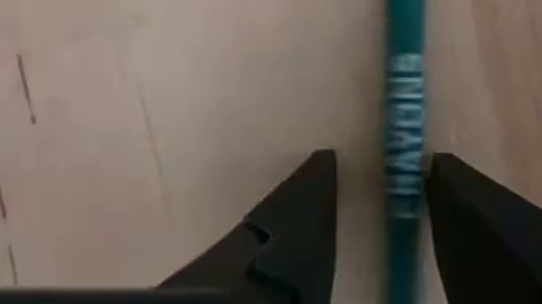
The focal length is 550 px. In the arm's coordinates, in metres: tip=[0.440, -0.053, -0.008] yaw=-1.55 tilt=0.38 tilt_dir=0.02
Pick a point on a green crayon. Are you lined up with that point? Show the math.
Green crayon: pixel (401, 111)
Going straight down, the gripper lands at: (387, 173)
Offset right in the image ≈ 0.001 m
Offset up in the image ≈ 0.013 m
Image right, in the arm's axes = (cos(yaw), sin(yaw)) = (cos(-1.55), sin(-1.55)) = (0.021, -1.000)
Image up, in the arm's axes = (-sin(yaw), cos(yaw)) = (1.000, 0.021)
Move = offset right × image right + offset up × image up = 0.001 × (0.021, -1.000) + 0.013 × (1.000, 0.021) = (0.013, -0.001) m
Goal = tip + move = (0.440, -0.053) + (0.013, -0.001) = (0.453, -0.054) m
Length of the move = √(0.013² + (-0.001)²) = 0.013 m
Lined up (within 0.02 m)? 0.013 < 0.02, so yes
